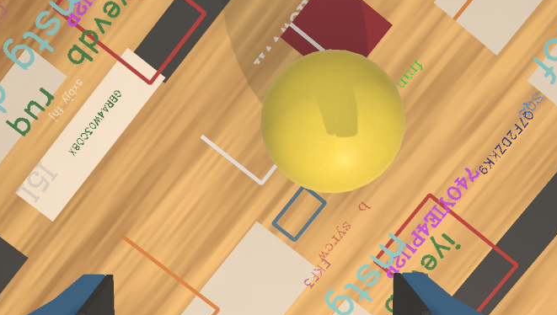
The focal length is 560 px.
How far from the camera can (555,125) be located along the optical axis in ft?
0.845

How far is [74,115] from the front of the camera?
24.6 cm

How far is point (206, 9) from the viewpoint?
0.800 feet

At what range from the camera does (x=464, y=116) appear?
0.836 feet

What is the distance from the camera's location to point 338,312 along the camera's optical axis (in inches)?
10.32

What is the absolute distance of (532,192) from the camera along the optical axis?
0.260 meters

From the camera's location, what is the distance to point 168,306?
258mm

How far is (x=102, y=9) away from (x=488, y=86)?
175 mm

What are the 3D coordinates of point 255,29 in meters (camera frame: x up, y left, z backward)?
(0.056, 0.010, -0.246)

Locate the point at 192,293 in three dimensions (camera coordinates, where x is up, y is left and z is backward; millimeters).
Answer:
(-63, 40, -258)

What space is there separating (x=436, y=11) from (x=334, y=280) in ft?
0.427

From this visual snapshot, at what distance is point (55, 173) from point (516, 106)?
0.210 meters

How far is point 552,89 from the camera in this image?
256 mm

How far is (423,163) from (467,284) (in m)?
0.060
